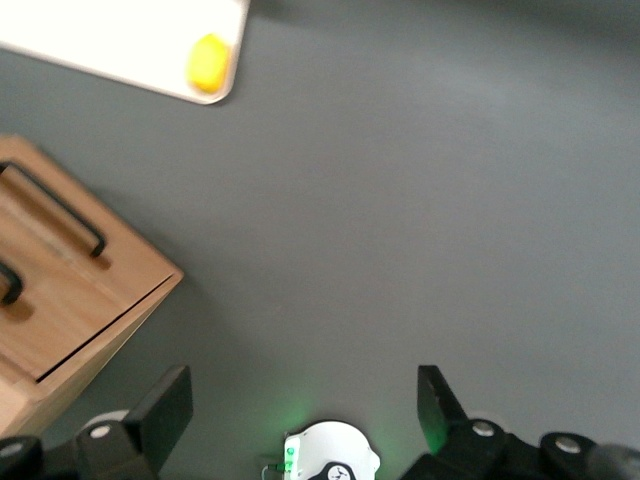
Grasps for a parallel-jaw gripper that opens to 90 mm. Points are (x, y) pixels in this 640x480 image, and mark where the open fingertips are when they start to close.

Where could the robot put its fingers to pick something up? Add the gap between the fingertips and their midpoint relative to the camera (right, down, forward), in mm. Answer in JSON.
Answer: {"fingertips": [[182, 60], [240, 77]], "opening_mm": 88, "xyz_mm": [-166, -253, 564]}

